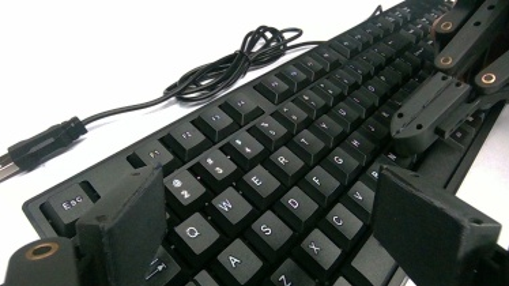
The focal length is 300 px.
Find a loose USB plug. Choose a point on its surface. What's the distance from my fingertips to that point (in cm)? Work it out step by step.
Where the fingertips would meet: pixel (268, 182), depth ≈ 11.4 cm
Loose USB plug: pixel (30, 149), depth ≈ 13.8 cm
Ahead = object depth - fingertip depth = 13.8 - 11.4 = 2.4 cm
Right of the fingertips ≈ -11.0 cm
Down from the fingertips ≈ -1.4 cm
Distance = √(ahead² + right² + down²) = √(2.4² + (-11.0)² + (-1.4)²) = 11.3 cm
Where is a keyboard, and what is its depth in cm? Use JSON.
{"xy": [296, 157], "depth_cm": 14.8}
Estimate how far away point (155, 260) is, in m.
0.107
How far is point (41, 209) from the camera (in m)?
0.115
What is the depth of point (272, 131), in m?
0.155
